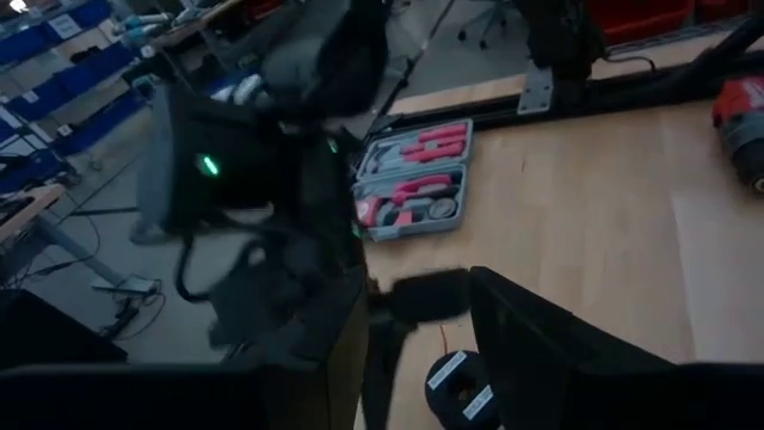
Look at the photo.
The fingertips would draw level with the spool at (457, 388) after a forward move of 17.9 centimetres.
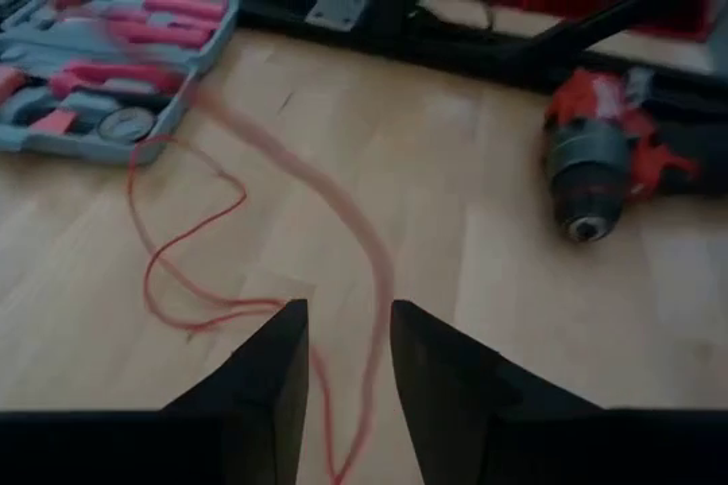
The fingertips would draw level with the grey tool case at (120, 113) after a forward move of 26.1 centimetres.
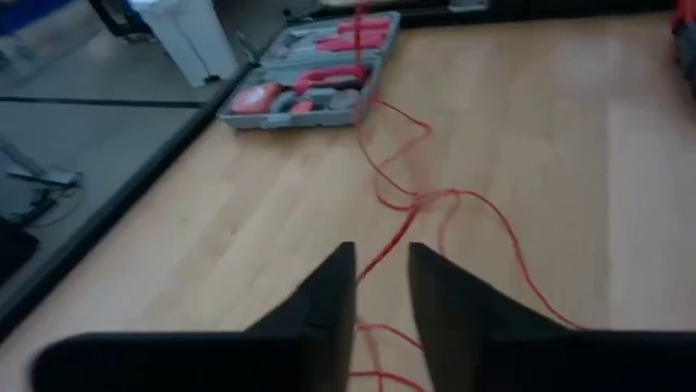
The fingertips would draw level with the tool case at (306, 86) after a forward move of 38.8 centimetres.
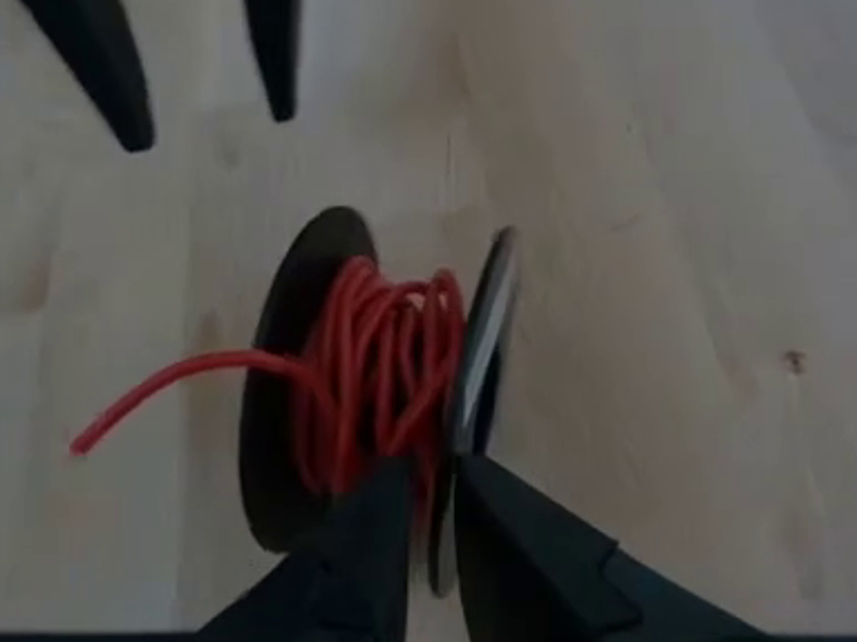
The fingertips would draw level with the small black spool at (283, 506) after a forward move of 1.6 centimetres.
